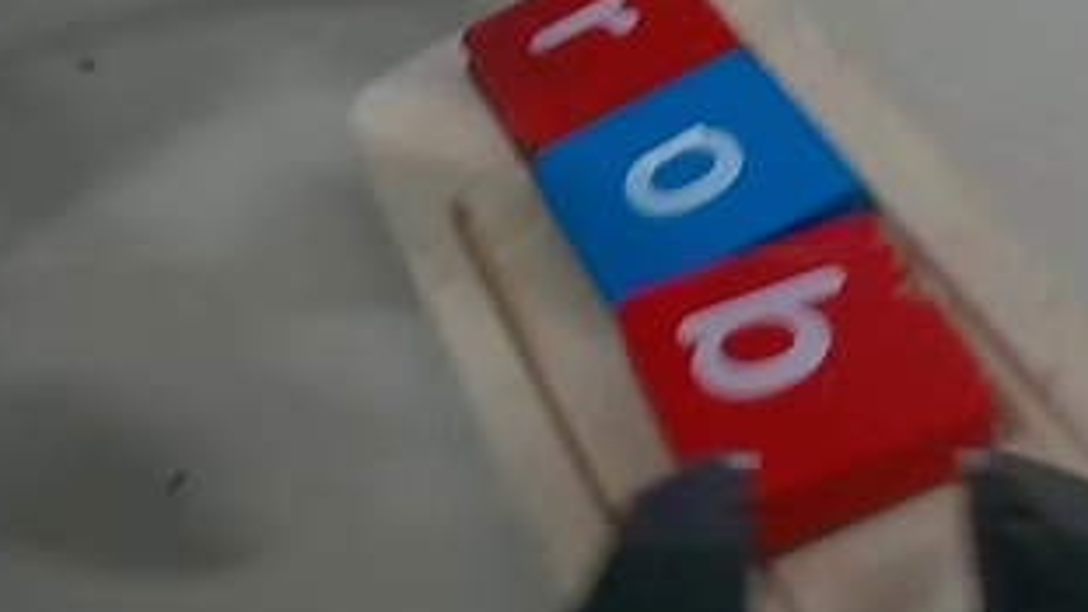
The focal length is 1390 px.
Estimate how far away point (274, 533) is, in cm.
15.2
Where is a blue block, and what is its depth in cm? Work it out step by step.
Position in the image: (711, 166)
Opposite edges: (571, 241), (809, 122)
Span in the image = √((809 − 571)² + (241 − 122)²) = 266 px
Actual span ≈ 3.0 cm
Depth = focal length × actual span ÷ span in the image = 1390 × 3.0 ÷ 266 = 15.7 cm
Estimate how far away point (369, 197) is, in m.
0.18
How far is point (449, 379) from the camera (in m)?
0.16
